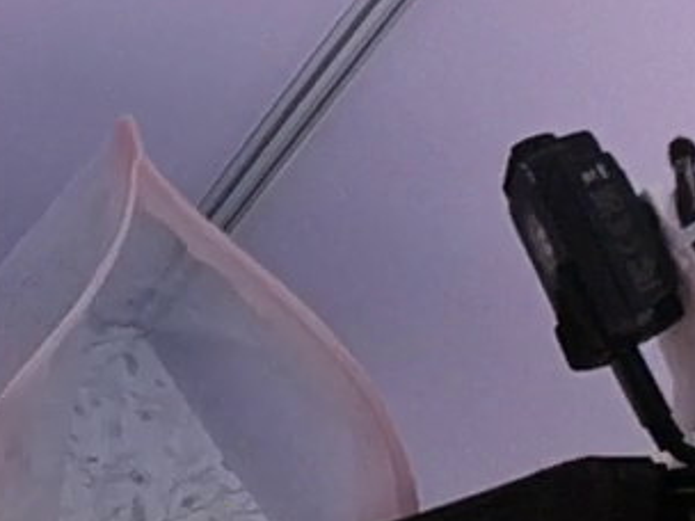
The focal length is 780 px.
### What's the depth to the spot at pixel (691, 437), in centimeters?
About 15.4 cm

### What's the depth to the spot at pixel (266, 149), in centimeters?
About 70.8 cm

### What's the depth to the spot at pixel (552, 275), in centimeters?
About 16.9 cm

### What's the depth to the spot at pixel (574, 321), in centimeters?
About 16.6 cm

